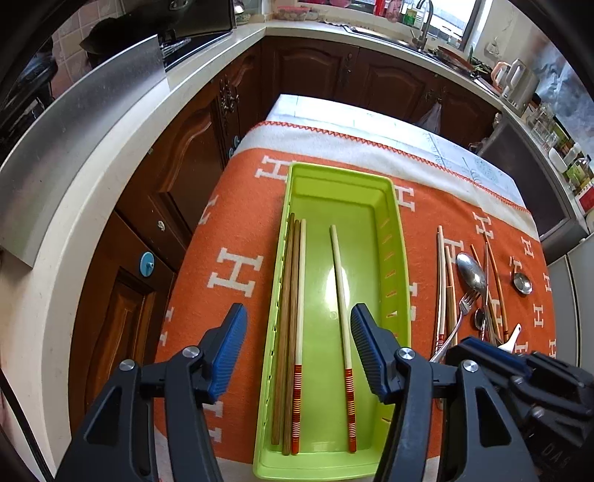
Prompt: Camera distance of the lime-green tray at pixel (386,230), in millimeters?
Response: Roughly 235 mm from the viewpoint.

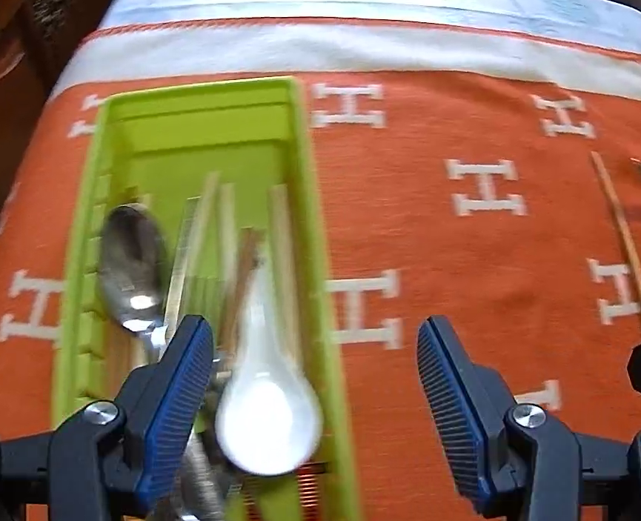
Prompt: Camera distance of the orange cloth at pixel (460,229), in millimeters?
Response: Roughly 262 mm from the viewpoint.

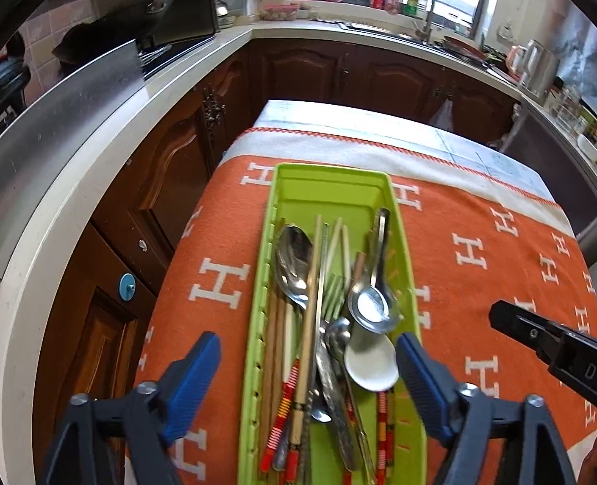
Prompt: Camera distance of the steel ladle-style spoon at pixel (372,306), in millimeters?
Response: Roughly 193 mm from the viewpoint.

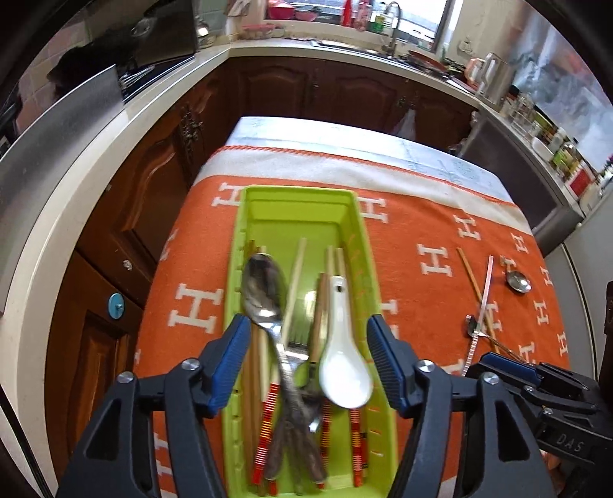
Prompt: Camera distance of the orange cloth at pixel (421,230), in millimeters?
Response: Roughly 293 mm from the viewpoint.

